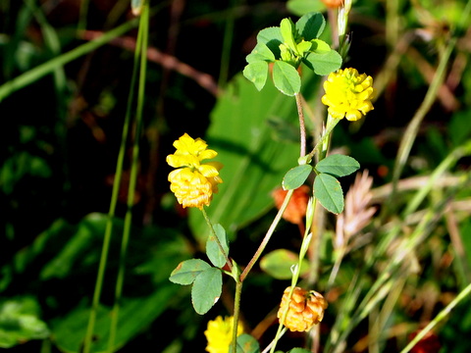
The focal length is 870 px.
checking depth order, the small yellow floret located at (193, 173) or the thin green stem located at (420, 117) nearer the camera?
The small yellow floret.
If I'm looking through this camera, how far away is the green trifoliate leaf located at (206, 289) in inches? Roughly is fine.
6 inches.
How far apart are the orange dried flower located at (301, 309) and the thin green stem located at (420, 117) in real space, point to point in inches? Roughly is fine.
4 inches.
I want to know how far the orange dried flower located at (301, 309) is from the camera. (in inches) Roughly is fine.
6 inches.
